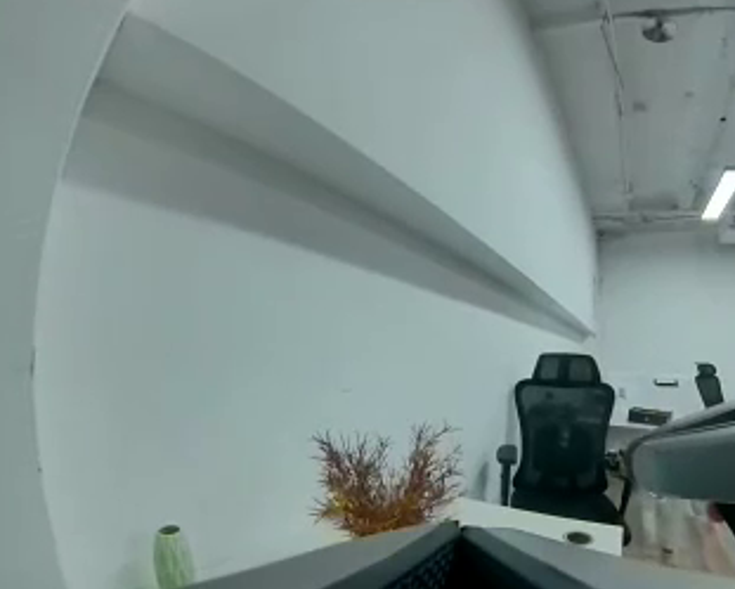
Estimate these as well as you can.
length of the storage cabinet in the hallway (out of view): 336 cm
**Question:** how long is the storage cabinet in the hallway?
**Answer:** 336 cm

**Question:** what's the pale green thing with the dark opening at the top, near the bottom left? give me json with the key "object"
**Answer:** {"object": "vase"}

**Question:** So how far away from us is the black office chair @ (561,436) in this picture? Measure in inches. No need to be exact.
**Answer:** Approx. 56 in

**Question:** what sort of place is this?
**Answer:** it looks like an office with white walls and an exposed ceiling.

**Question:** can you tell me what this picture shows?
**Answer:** it's a tilted view along a white wall with a ledge, with a reddish-brown branching plant, a pale green vase, and a black mesh office chair by a white desk.

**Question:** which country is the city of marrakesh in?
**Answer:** marrakesh is in morocco.

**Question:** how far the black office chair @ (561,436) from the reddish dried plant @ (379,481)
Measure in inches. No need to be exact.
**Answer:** Approx. 55 in

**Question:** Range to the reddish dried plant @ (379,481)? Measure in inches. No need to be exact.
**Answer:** Approx. 18 in

